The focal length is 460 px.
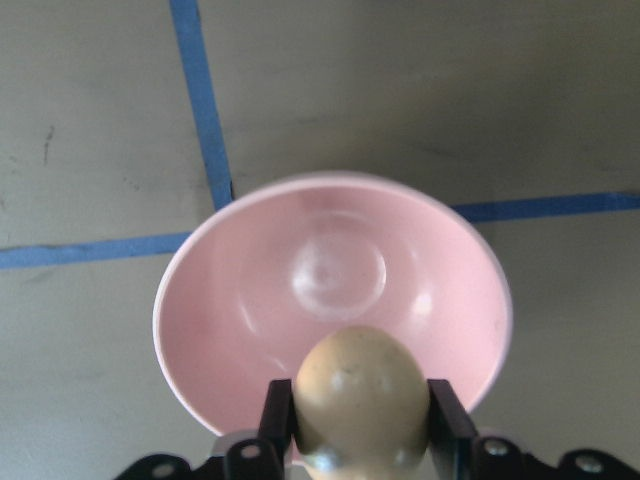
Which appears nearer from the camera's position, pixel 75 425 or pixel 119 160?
pixel 119 160

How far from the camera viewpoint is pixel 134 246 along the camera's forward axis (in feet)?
0.689

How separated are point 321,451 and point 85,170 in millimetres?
148

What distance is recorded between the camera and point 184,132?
0.188m

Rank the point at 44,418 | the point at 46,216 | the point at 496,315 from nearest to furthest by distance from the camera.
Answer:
the point at 496,315 < the point at 46,216 < the point at 44,418

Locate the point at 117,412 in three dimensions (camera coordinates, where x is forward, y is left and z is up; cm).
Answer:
(25.5, 11.4, -9.6)

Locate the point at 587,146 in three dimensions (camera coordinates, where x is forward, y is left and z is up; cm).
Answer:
(19.5, -11.1, 3.9)

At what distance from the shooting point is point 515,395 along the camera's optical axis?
25.5cm

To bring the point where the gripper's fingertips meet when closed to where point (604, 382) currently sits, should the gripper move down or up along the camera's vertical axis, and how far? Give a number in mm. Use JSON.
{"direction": "down", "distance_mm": 20}

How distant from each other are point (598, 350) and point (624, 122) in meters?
0.121

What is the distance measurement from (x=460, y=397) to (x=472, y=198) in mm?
85

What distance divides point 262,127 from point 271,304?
78mm

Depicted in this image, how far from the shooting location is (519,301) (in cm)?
22.8

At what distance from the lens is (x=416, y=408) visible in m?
0.133

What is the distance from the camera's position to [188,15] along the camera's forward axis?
170mm

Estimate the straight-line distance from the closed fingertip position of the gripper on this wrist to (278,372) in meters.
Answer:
0.063

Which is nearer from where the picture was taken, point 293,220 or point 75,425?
point 293,220

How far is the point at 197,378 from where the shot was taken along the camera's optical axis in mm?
186

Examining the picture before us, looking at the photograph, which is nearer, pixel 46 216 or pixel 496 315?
pixel 496 315

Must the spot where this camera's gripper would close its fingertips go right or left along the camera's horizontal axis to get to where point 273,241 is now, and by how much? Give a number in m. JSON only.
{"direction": "left", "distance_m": 0.033}

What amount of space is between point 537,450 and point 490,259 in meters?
0.180

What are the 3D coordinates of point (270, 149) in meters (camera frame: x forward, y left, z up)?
(0.191, 0.022, 0.037)

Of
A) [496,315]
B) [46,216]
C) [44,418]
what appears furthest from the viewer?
[44,418]

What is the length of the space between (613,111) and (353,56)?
109mm

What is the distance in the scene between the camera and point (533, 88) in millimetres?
184

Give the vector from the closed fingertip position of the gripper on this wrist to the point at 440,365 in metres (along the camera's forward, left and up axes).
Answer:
(0.043, -0.039, 0.003)

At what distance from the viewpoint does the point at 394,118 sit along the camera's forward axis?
18.8 cm
